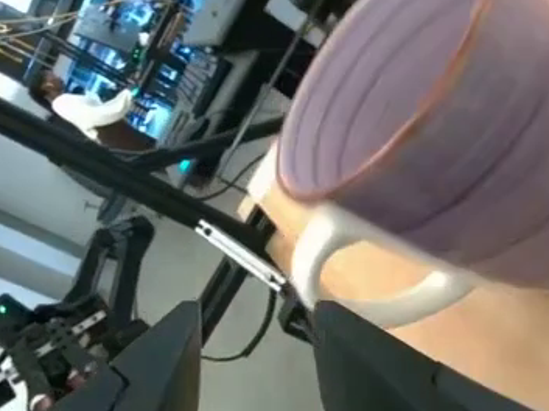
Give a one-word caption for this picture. Mug
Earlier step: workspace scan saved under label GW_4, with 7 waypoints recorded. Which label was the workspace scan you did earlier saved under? The workspace scan was saved under the label GW_4.
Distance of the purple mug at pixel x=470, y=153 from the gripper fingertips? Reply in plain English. Estimated at 0.064 meters.
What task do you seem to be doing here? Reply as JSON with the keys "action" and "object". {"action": "reach for or grasp", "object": "mug"}
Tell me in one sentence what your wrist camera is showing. A purple mug with a white handle stands on a light wooden surface near two dark gripper fingers, with black frame bars and a cluttered room behind.
